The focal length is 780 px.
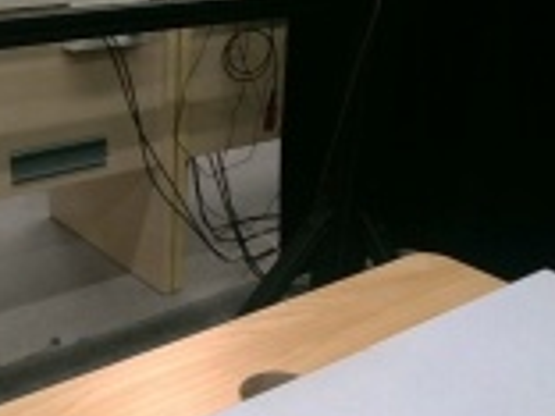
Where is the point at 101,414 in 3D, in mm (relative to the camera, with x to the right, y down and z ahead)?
(-103, 120, 431)

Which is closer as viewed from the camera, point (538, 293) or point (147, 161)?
point (538, 293)

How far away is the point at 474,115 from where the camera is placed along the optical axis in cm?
151.8

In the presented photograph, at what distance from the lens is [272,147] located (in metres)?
1.923

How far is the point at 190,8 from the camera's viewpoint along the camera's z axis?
118.6 centimetres

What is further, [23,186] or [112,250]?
[112,250]

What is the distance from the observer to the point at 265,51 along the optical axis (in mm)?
1722

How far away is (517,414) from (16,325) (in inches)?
53.90

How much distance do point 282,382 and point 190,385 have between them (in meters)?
0.059

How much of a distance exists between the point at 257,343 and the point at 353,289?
11.2 cm

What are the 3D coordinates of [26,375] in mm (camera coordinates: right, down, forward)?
(-495, 329, 1447)

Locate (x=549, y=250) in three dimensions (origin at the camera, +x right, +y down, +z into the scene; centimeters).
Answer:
(47.1, 8.0, 145.8)

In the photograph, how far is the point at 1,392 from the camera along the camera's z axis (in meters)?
1.391

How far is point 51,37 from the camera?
104.6 cm

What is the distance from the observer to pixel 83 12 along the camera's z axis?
1.064 m

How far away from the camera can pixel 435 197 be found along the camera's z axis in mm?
1630

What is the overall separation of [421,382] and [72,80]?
112.8 centimetres

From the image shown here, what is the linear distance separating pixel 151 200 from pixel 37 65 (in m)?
0.475

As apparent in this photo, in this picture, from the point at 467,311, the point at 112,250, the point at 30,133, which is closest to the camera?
the point at 467,311

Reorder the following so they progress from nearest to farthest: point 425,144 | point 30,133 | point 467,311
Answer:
1. point 467,311
2. point 30,133
3. point 425,144

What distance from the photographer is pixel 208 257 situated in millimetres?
1940

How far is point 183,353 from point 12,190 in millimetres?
1044

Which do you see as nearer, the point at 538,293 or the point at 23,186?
the point at 538,293
